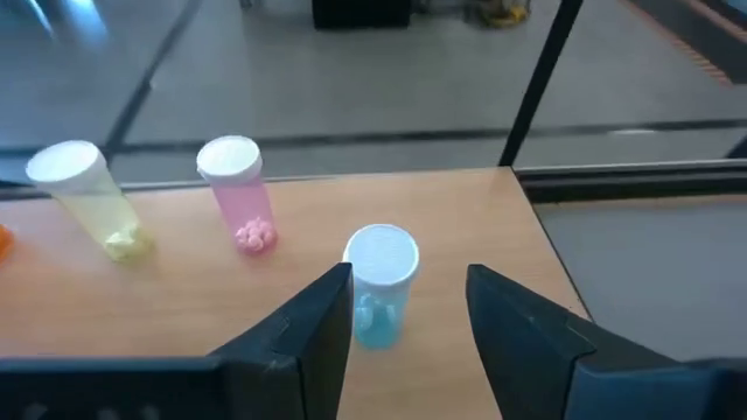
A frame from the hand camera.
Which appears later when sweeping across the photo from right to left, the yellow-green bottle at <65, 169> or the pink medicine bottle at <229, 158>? the yellow-green bottle
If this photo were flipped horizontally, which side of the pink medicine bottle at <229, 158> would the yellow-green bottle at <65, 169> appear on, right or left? right
